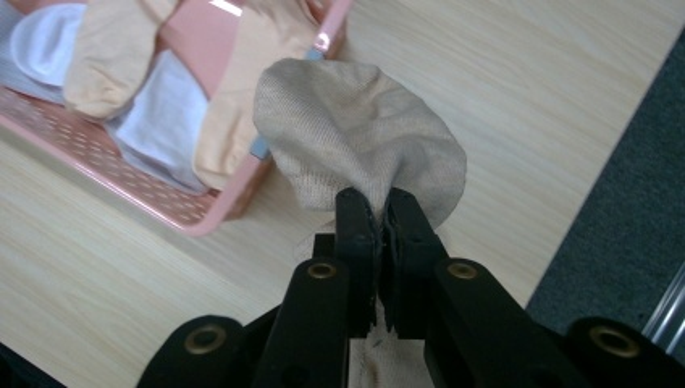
The distance separating the beige knitted sock at pixel [364, 138] and point [493, 202] is roughly two hundred six millimetres.
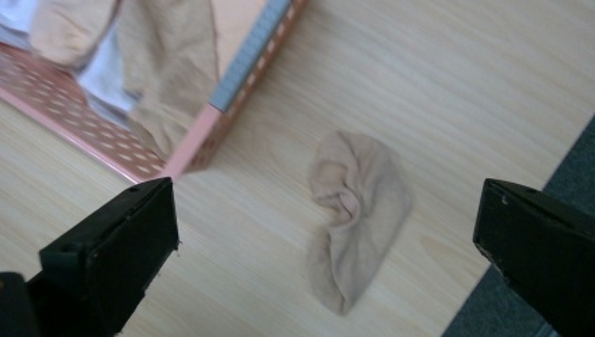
The distance separating the pink basket at pixel [211, 127] and point [404, 159] is roughly one hundred fifty-eight millimetres.
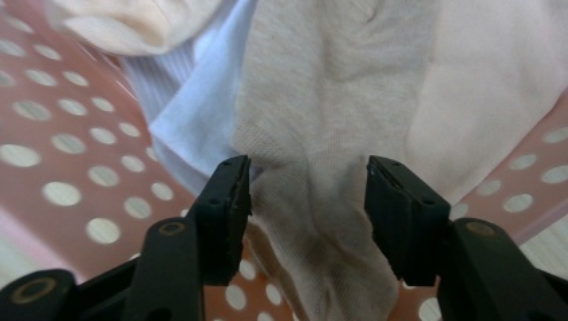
The distance separating point [284, 147] and point [145, 46] is roughly sixty-five millimetres.
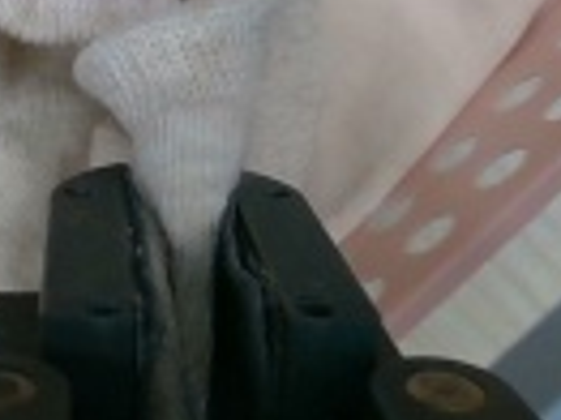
The distance separating point [524, 139] and point [139, 169] is roughly seventy-five millimetres.
